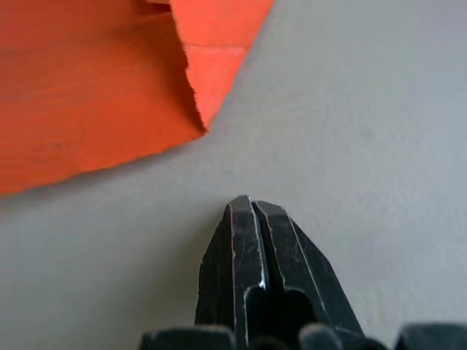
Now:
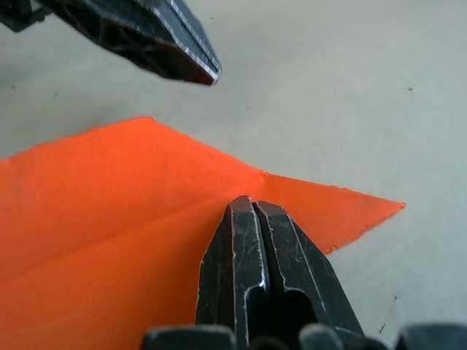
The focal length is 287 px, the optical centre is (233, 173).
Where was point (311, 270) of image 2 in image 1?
on the gripper
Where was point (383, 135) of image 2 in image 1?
out of view
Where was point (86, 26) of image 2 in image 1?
out of view
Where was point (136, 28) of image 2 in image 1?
out of view
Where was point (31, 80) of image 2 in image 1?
out of view
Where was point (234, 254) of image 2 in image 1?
on the gripper
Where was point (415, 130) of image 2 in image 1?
out of view
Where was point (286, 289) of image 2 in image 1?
on the gripper
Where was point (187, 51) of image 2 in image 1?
out of view
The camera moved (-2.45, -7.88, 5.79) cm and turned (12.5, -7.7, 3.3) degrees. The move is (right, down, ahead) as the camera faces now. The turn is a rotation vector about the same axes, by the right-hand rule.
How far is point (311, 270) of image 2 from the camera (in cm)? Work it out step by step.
In image 1: it moves with the camera, so can't triangulate
Depth: about 6.2 cm
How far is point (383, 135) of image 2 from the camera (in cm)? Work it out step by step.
In image 1: out of view, so can't triangulate
Depth: about 12.9 cm
